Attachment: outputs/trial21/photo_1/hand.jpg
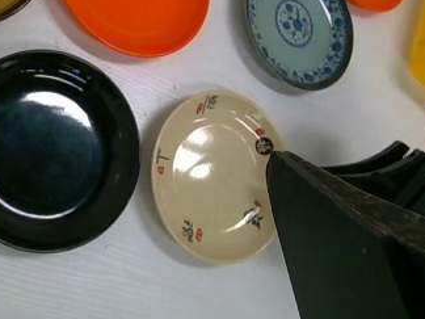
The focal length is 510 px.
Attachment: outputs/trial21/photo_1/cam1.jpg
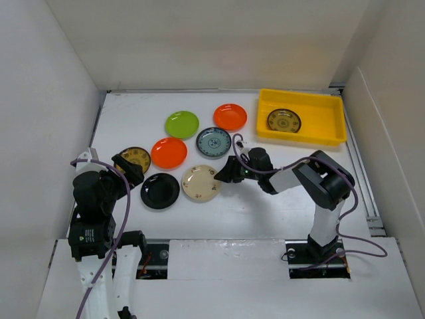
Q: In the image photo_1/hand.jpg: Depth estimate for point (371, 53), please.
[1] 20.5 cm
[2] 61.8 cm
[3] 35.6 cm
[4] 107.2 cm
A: [2]
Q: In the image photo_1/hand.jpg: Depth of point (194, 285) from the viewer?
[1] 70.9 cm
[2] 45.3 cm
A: [2]
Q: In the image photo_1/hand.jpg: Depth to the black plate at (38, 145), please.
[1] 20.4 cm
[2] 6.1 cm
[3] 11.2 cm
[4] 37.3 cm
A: [4]
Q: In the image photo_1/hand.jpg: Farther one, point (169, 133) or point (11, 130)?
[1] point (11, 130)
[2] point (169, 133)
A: [2]
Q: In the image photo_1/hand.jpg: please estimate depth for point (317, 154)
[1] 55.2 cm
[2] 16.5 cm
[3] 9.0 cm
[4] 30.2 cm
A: [1]
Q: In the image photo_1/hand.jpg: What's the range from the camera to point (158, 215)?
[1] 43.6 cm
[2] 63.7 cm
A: [1]
